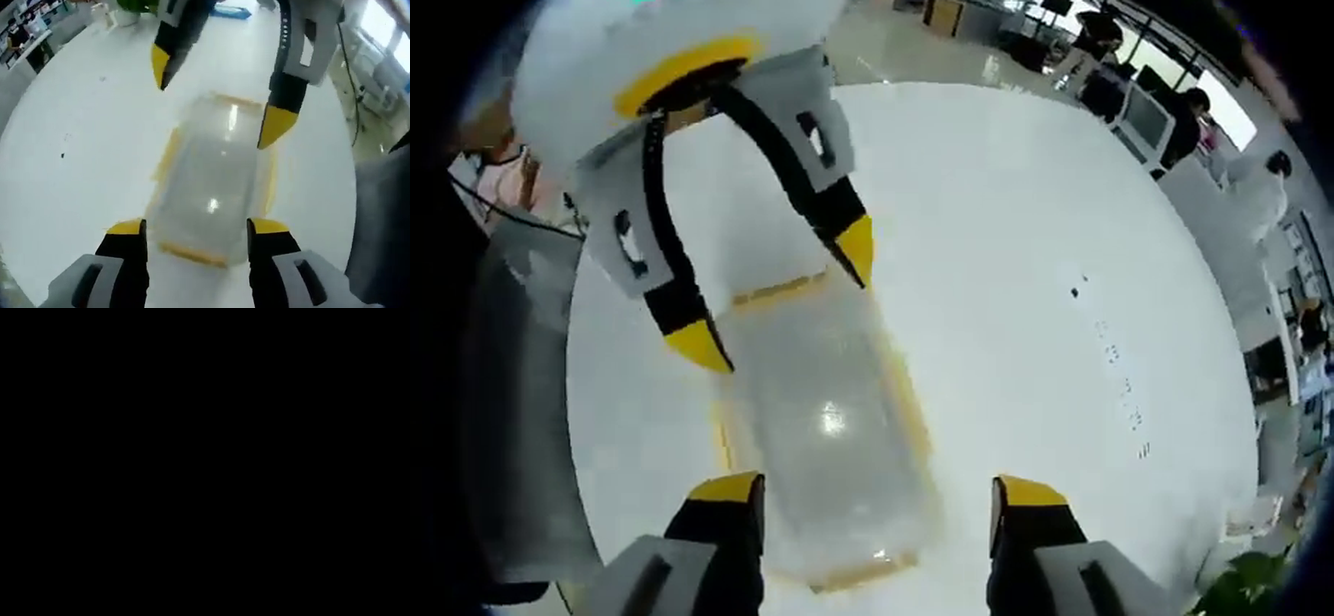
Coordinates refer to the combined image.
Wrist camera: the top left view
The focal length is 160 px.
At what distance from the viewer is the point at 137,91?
283mm

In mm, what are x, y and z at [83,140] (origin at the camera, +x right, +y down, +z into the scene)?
(-230, -23, 241)

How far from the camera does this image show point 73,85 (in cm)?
30.7

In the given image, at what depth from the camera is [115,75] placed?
307 mm

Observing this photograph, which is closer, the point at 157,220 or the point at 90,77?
the point at 157,220

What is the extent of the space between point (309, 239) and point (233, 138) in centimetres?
20.9

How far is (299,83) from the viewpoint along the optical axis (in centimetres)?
7.4

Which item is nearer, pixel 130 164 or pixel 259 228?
pixel 259 228

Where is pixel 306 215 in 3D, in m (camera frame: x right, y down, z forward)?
(0.157, 0.097, 0.200)

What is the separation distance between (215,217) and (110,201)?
0.16m

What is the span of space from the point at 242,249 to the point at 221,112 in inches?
8.55

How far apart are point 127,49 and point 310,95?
0.51 meters

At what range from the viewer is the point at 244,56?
1.100ft

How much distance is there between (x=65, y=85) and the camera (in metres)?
0.31

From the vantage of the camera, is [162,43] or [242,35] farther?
[242,35]

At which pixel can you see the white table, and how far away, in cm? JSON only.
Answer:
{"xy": [79, 130], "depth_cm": 24.9}

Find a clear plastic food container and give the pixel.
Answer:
(212,178)

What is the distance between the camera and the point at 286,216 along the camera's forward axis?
20.1 centimetres

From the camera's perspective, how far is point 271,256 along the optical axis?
61 mm
